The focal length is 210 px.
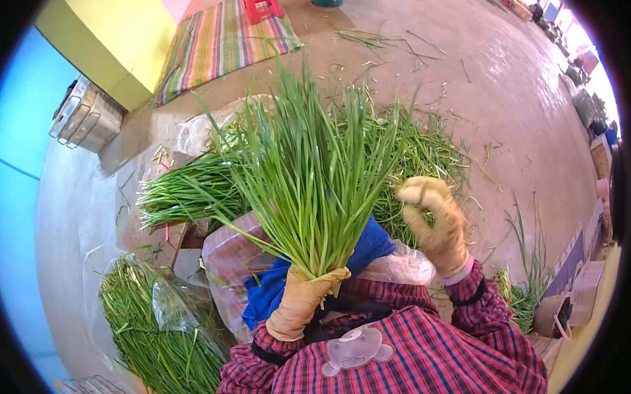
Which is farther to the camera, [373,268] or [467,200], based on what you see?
[467,200]

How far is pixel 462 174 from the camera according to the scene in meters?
0.815

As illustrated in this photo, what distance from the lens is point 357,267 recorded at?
13.29 inches

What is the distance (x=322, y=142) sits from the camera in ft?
0.991

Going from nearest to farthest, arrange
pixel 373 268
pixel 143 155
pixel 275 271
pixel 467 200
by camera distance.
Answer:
pixel 373 268 < pixel 275 271 < pixel 467 200 < pixel 143 155

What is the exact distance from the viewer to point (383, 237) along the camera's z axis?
0.376m

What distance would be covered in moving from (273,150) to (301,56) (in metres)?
1.006

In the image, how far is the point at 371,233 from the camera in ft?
1.191

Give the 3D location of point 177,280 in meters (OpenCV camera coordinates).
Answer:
(-0.484, 0.299, 0.587)

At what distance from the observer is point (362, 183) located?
10.83 inches

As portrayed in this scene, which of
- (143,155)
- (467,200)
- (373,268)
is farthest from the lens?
(143,155)

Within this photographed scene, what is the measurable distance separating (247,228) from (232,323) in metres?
0.214

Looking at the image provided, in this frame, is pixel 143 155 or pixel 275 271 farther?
pixel 143 155

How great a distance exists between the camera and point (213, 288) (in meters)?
0.378

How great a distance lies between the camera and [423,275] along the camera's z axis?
36.0 cm

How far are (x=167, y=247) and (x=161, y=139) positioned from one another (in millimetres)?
781

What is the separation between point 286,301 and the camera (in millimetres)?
271

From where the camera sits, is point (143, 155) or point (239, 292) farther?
point (143, 155)

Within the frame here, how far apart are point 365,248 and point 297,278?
0.428 ft

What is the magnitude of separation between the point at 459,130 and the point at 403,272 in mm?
935

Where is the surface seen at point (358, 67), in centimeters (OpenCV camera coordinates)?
(24.1, -69.8, 97.3)

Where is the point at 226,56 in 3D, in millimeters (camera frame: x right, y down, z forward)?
(-556, -897, 1036)

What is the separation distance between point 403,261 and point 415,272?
1.79 inches
